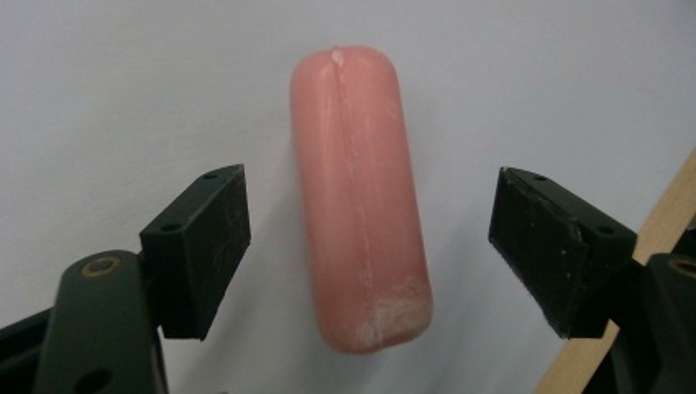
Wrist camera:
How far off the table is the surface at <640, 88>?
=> Its height is 0.0 centimetres.
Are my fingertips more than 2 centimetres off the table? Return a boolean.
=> True.
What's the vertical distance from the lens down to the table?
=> It's 13.8 centimetres up.
